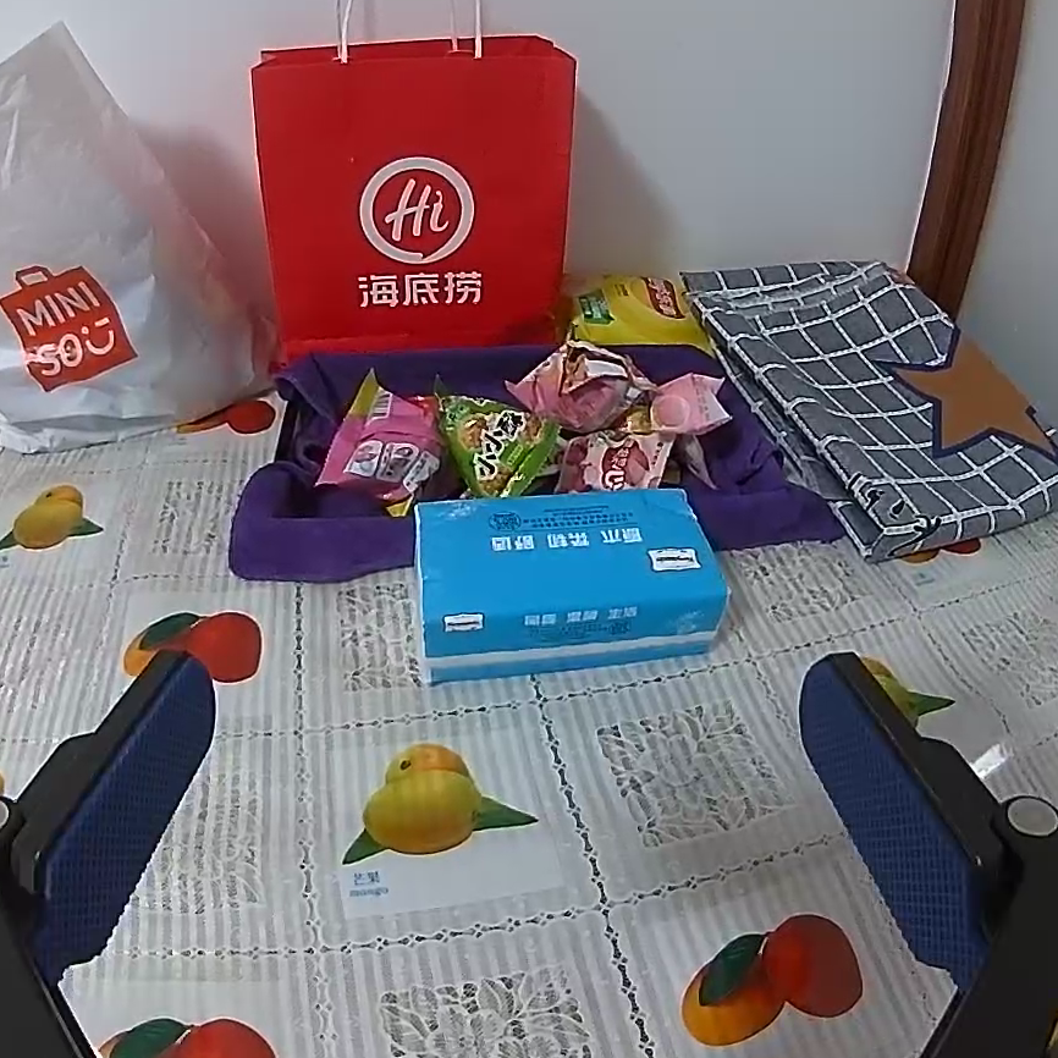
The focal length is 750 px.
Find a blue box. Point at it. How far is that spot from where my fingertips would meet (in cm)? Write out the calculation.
Where the fingertips would meet: pixel (505, 645), depth: about 13.1 cm
Blue box: pixel (530, 584), depth: about 36.1 cm
Forward = object depth - fingertip depth = 36.1 - 13.1 = 23.0 cm
Right of the fingertips: about 1.2 cm
Down from the fingertips: about 3.1 cm
Total distance = sqrt(forward^2 + right^2 + down^2) = sqrt(23.0^2 + 1.2^2 + 3.1^2) = 23.2 cm
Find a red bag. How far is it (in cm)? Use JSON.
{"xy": [414, 165], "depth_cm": 50.9}
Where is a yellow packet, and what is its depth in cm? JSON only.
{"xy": [618, 309], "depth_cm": 64.6}
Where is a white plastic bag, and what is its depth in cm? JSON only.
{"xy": [62, 281], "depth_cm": 45.3}
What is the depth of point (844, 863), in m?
0.284
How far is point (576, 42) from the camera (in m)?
0.571
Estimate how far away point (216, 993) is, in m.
0.230
